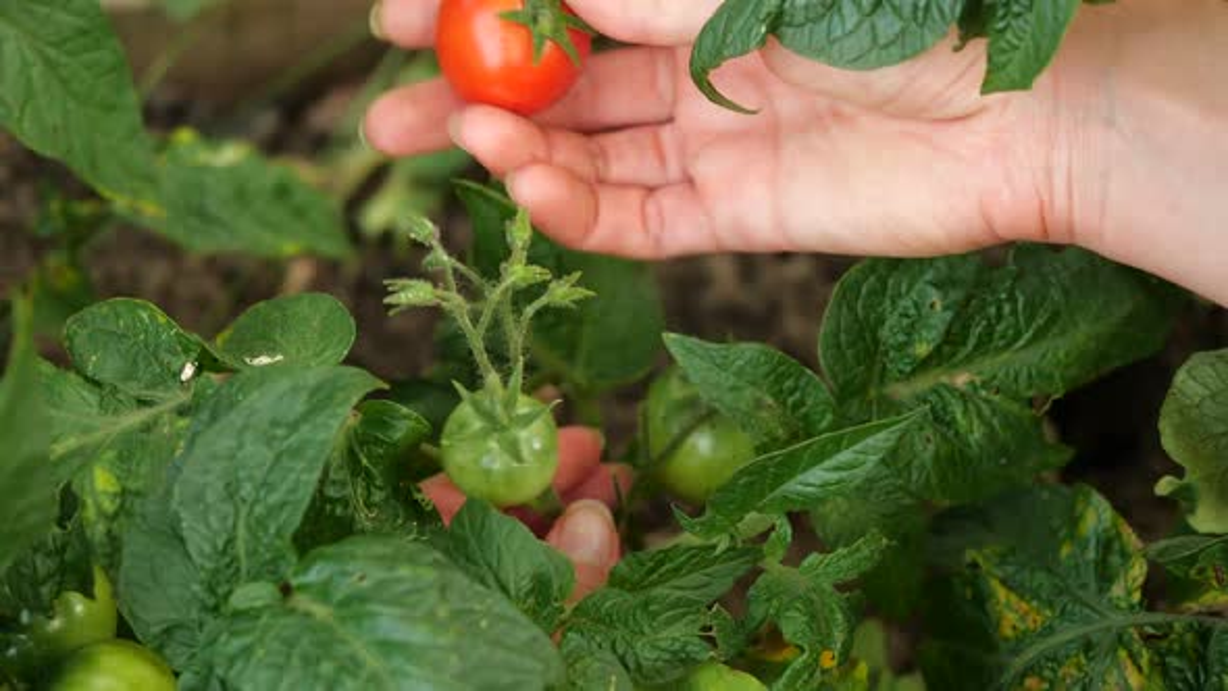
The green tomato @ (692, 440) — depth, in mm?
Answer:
453 millimetres.
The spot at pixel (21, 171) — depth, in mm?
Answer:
616 millimetres.
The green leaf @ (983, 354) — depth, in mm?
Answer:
446 millimetres.
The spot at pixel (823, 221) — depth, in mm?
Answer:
458 millimetres.
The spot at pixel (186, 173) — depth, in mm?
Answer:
558 millimetres.
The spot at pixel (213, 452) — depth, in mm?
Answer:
351 millimetres.
